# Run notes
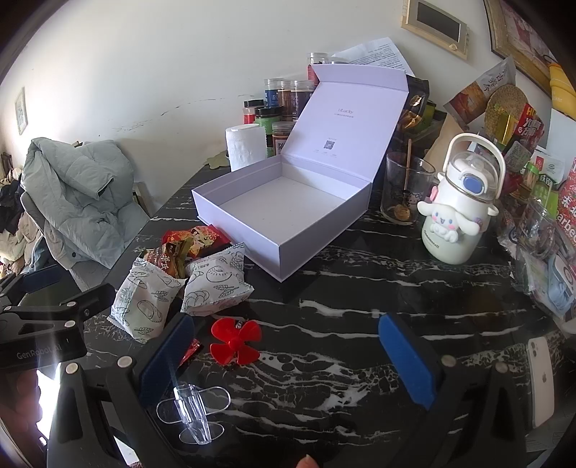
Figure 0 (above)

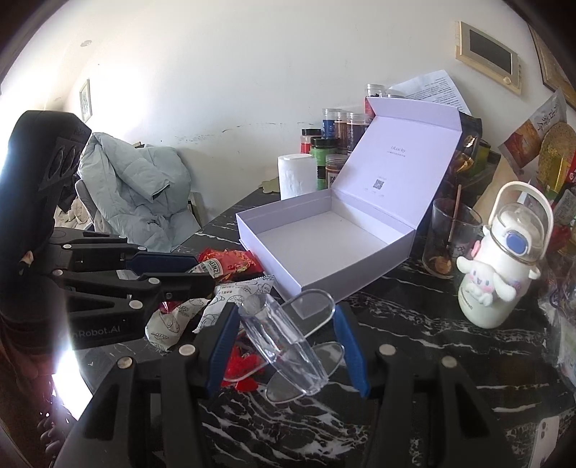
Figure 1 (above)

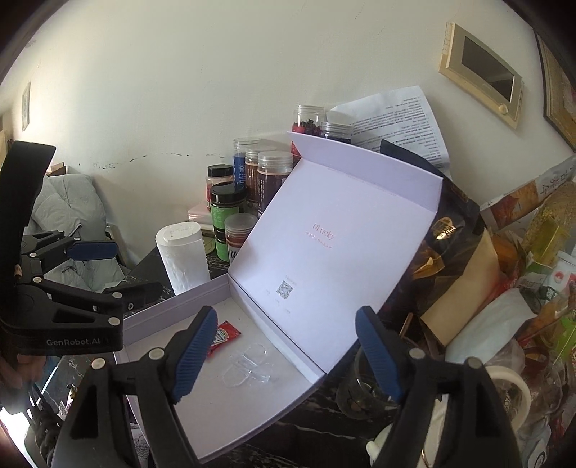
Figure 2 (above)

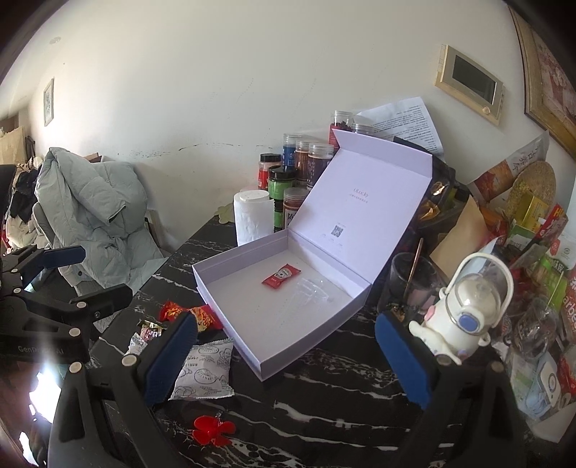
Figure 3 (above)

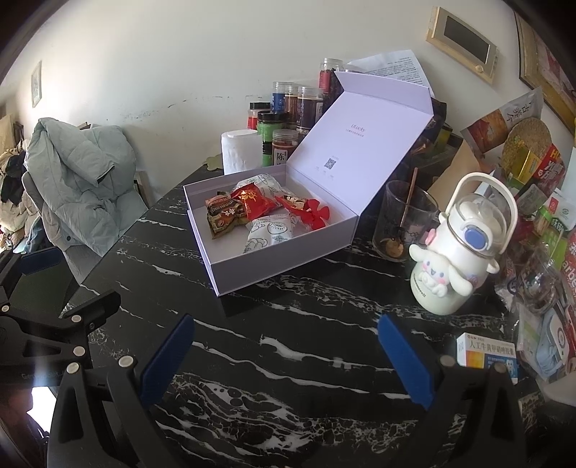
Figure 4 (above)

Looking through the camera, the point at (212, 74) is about fifty centimetres away.
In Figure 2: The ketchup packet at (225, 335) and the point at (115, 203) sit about seventy-three centimetres from each other.
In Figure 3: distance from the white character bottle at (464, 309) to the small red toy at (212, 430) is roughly thirty-two centimetres
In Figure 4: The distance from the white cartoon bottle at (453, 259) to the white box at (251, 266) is twenty-four centimetres.
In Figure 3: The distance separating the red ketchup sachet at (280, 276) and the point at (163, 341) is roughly thirty-five centimetres.
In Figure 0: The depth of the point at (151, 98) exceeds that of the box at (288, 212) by eighteen centimetres.
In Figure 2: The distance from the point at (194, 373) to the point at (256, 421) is twenty-one centimetres.
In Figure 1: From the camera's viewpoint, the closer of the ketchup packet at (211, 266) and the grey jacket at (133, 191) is the ketchup packet.
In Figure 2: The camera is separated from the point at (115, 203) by sixty-six centimetres.
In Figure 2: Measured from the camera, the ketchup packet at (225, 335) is thirty-one centimetres away.
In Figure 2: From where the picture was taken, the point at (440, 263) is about twenty-one centimetres away.
